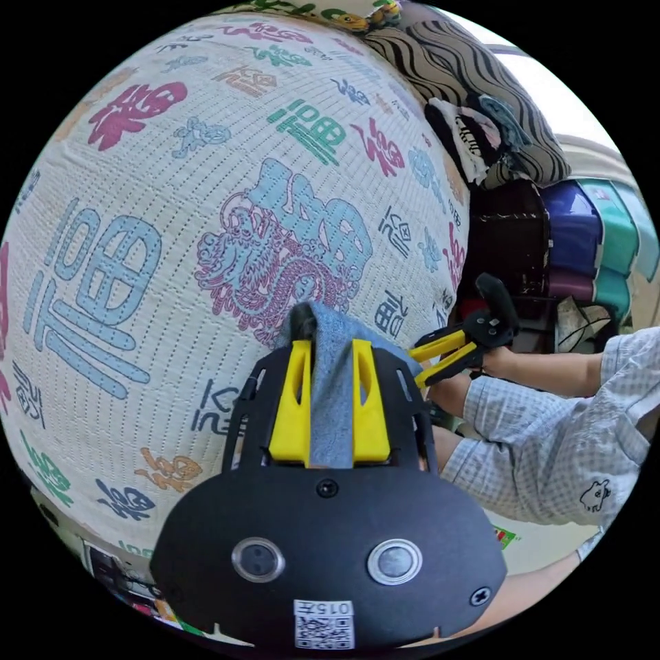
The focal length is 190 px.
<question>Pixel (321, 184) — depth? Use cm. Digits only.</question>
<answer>15.6</answer>
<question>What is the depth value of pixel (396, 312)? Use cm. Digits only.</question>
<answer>24.8</answer>
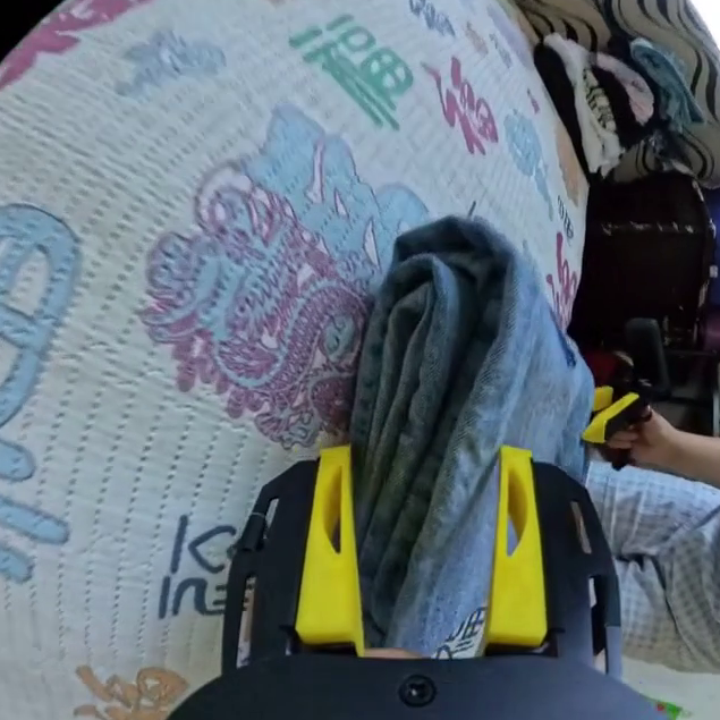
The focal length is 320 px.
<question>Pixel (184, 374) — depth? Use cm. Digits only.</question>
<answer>11.5</answer>
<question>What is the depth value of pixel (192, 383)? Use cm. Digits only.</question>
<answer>11.7</answer>
